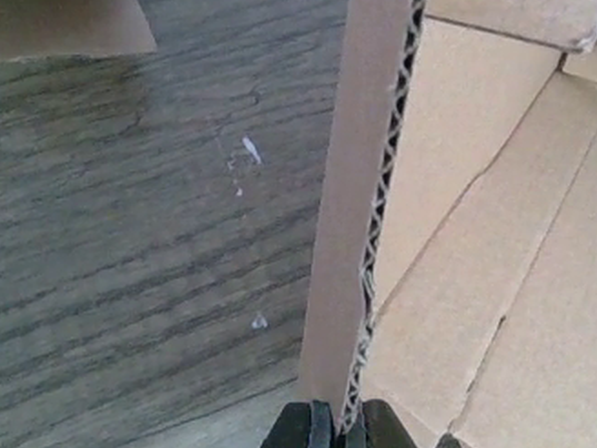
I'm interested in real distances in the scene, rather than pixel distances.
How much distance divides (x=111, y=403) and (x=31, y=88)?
0.369ft

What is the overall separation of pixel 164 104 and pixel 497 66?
12.0 cm

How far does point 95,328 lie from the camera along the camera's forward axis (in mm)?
231

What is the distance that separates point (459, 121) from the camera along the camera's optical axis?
0.202m

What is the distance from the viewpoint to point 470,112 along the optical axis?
0.207 metres

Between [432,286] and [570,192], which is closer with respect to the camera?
[432,286]

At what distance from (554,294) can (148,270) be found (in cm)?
13.2

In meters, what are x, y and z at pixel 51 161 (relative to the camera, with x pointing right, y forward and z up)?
(-0.084, 0.246, 0.022)

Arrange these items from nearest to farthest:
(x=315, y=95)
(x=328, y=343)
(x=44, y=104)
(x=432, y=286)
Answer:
(x=328, y=343) → (x=432, y=286) → (x=44, y=104) → (x=315, y=95)

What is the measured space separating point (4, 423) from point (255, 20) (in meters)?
0.169

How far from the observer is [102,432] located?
222 millimetres

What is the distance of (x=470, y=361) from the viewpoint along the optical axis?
7.84 inches

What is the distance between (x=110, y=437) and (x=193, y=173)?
0.299 ft

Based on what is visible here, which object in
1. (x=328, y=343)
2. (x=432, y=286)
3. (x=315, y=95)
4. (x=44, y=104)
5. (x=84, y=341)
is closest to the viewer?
(x=328, y=343)

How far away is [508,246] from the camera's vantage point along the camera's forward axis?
0.229m

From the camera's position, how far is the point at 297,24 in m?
0.286

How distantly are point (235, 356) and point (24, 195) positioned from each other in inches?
3.45

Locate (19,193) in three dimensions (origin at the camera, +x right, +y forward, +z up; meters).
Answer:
(-0.092, 0.240, 0.010)

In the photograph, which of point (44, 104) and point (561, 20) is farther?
point (44, 104)

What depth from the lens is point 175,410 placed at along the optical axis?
9.00 inches

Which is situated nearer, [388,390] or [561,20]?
[561,20]

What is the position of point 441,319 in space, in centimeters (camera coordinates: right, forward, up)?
(4.1, 20.3, -2.7)

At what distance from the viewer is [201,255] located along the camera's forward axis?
9.70 inches
